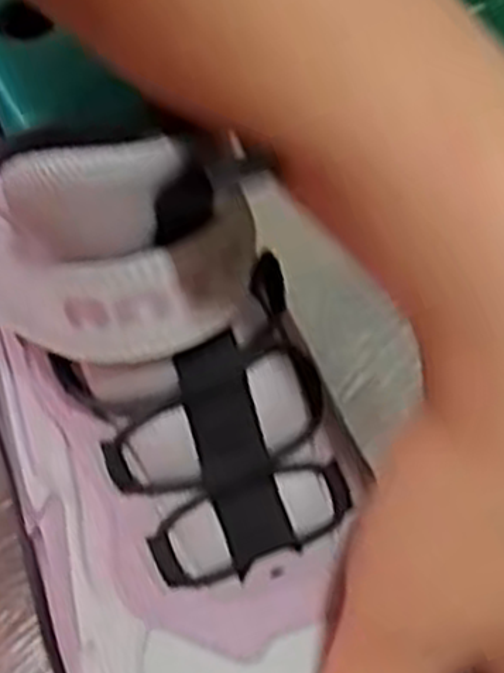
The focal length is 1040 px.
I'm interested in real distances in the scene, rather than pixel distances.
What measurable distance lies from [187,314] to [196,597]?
0.224 ft

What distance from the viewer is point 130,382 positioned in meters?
0.231

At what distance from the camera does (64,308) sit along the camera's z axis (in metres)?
0.221

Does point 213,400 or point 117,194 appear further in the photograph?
point 213,400

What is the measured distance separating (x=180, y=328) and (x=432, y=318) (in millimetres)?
59

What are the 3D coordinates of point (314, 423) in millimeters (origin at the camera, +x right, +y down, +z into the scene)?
(14, 20, 246)

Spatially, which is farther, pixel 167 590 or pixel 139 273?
pixel 167 590

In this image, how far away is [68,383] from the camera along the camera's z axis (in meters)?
0.242

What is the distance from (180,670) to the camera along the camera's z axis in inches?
9.44

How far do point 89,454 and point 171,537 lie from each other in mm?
28

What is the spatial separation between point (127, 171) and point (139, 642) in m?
0.113

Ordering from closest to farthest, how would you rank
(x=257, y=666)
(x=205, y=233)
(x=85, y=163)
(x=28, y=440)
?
(x=85, y=163) < (x=205, y=233) < (x=257, y=666) < (x=28, y=440)

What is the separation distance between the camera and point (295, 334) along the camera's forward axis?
0.251m

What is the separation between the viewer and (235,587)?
241mm

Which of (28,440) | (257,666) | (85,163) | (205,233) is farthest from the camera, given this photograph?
(28,440)

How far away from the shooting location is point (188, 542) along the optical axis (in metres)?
0.240

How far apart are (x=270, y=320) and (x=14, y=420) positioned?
78 mm

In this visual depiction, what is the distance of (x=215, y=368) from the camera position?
23.2 centimetres

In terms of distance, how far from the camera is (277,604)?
24.0cm

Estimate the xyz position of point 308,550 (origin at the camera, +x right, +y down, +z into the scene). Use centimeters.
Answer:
(1.3, 4.9, 24.1)

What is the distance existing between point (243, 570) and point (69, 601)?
5.2 centimetres

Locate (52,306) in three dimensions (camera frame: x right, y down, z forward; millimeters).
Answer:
(-43, -7, 225)

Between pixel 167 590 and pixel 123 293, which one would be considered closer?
pixel 123 293
